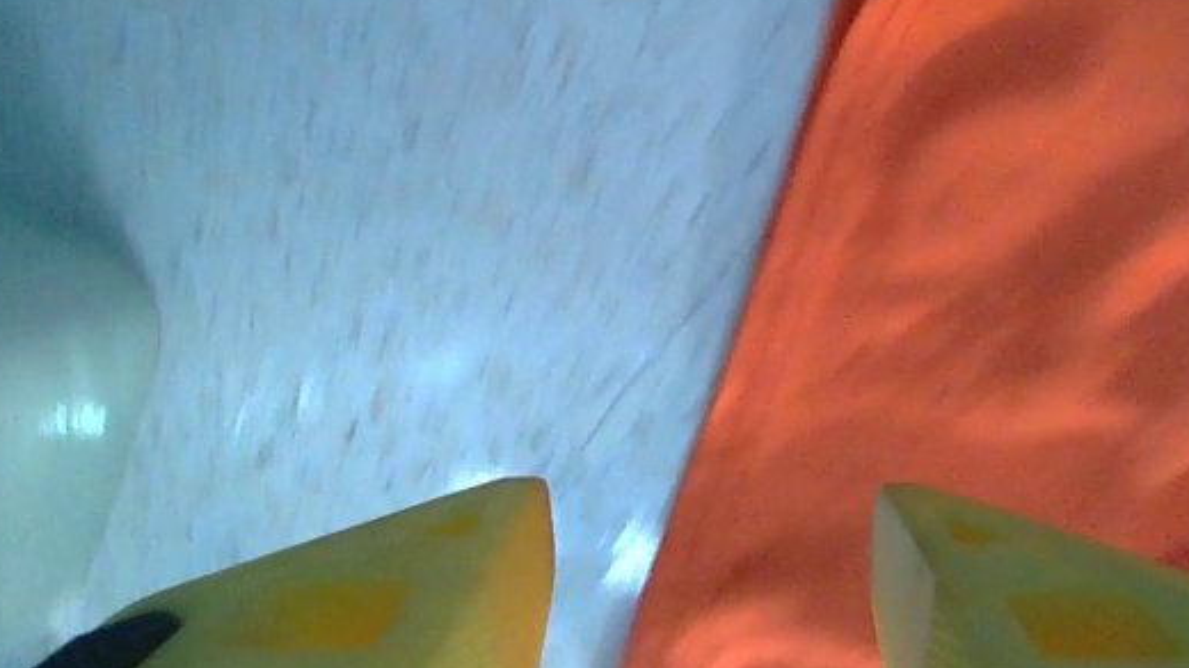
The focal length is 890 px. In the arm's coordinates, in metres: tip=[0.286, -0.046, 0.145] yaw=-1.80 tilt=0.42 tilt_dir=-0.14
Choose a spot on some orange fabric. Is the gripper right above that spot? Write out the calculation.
Orange fabric: pixel (1096, 271)
Spot straight below the gripper: (733, 302)
Error right in the picture ≈ 0.091 m
Error up in the picture ≈ 0.010 m
Picture right, in the arm's axes = (cos(yaw), sin(yaw)) = (cos(-1.80), sin(-1.80)) = (-0.227, -0.974)
Picture up, in the arm's axes = (-sin(yaw), cos(yaw)) = (0.974, -0.227)
Move = error right × picture right + error up × picture up = 0.091 × (-0.227, -0.974) + 0.010 × (0.974, -0.227) = (-0.011, -0.091) m
Goal = tip + move = (0.286, -0.046) + (-0.011, -0.091) = (0.275, -0.137) m
Length of the move = √((-0.011)² + (-0.091)²) = 0.092 m
Lined up (within 0.02 m)? 0.092 ≥ 0.02, so no
